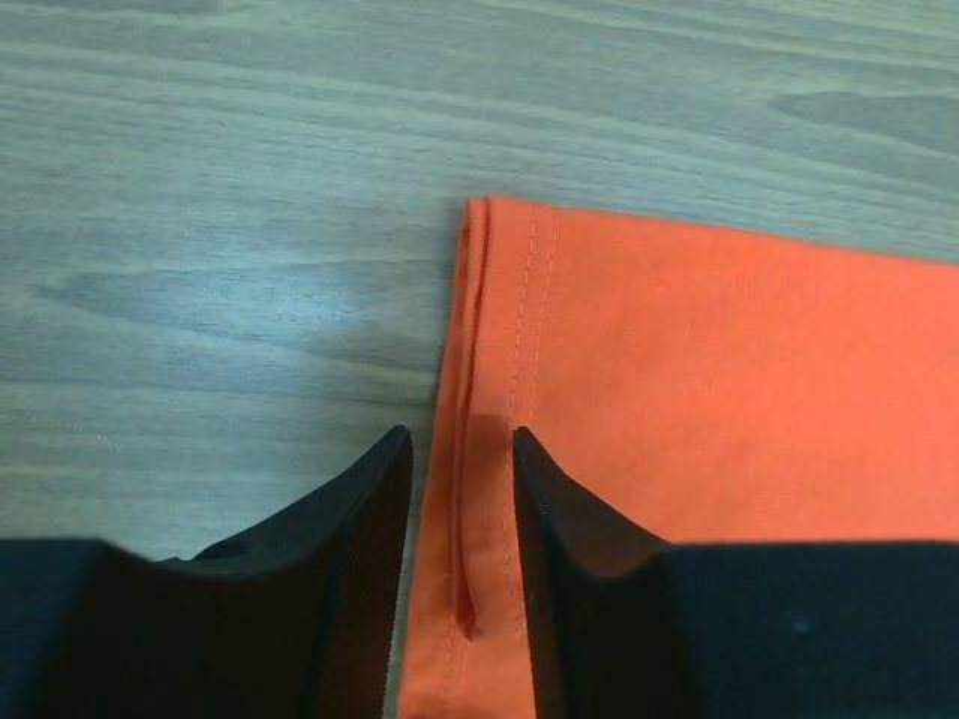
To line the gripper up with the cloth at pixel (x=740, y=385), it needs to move 0.08 m to the right.
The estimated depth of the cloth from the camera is 0.17 m.
